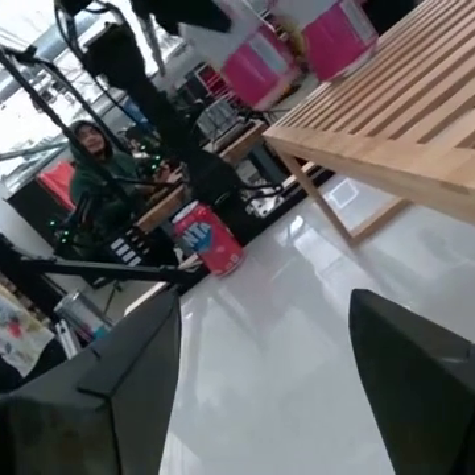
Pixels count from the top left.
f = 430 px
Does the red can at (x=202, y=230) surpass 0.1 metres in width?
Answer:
no
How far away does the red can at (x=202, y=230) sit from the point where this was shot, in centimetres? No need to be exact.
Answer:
70 centimetres
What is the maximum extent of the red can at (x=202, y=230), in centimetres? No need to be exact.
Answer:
13 centimetres
